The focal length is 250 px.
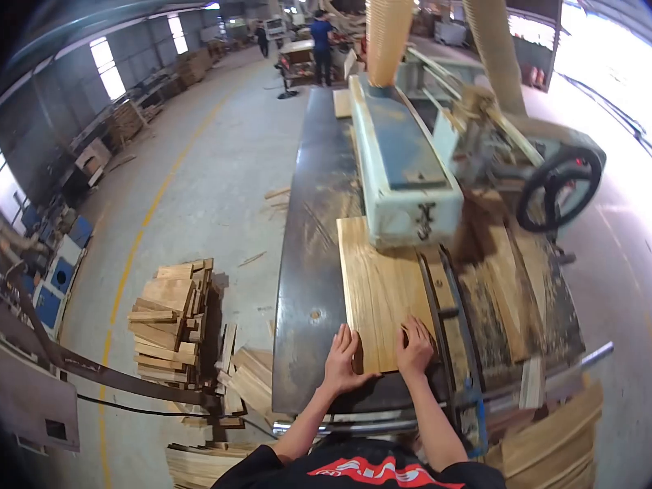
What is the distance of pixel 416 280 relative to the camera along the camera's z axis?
671 millimetres

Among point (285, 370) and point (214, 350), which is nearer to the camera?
point (285, 370)

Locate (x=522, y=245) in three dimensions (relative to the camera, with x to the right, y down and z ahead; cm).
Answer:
(68.6, -0.1, 67.7)

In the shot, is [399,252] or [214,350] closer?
[399,252]

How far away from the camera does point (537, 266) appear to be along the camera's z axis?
62.0 cm

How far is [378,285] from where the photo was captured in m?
0.688

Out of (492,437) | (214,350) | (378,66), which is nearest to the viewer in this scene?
(492,437)

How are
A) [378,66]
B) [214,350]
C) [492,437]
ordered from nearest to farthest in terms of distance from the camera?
1. [492,437]
2. [378,66]
3. [214,350]

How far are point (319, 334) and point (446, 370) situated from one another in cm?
34.4

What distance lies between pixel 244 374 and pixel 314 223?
1.028 meters

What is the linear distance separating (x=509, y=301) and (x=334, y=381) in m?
0.533

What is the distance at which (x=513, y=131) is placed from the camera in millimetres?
377

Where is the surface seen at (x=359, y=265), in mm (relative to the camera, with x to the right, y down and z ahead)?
(98, 61, 735)

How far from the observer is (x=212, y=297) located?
161.5cm

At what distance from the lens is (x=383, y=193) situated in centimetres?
60.2

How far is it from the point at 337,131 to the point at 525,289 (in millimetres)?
1133

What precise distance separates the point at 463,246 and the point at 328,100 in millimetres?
1300

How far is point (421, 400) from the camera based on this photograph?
1.449 ft

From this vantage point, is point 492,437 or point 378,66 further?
point 378,66

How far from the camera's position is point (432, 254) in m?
0.707

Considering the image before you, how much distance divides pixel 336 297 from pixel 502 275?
51.2 centimetres

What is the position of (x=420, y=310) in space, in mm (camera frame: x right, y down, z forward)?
(250, 176, 617)

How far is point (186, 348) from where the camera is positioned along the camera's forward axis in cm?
112.2
